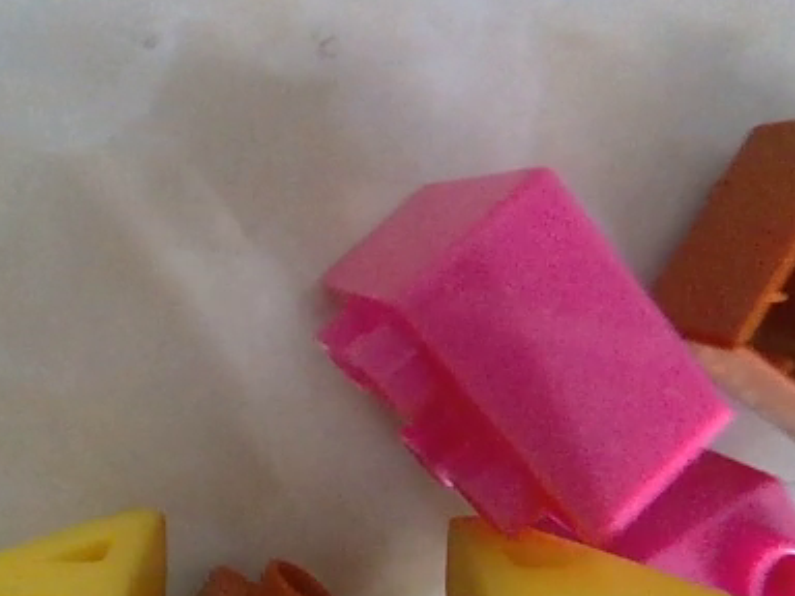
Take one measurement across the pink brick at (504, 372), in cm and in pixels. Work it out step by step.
Actual span: about 2.6 cm
Endpoints: (414, 450), (627, 268)
Span in pixels = sqrt((627 - 414)^2 + (450 - 268)^2) = 280 px
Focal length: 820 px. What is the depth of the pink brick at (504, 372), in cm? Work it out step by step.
Depth = focal length * actual span / span in pixels = 820 * 2.6 / 280 = 7.6 cm
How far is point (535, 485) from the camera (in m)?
0.07
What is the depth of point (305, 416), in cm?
10.3
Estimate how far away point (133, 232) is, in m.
0.10
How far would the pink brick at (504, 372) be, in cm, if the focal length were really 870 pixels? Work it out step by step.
Depth = focal length * actual span / span in pixels = 870 * 2.6 / 280 = 8.1 cm
